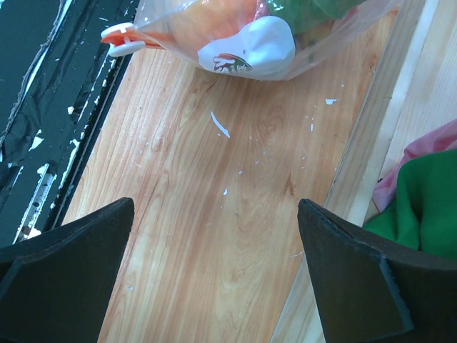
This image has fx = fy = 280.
Report the distance the pink garment seen at <441, 139> lies ahead of the fingertips along the gripper's heading. I need it in inches. Just the number. -> 3.7
left or right to line up w/ the pink garment seen at <441, 139>? -> right
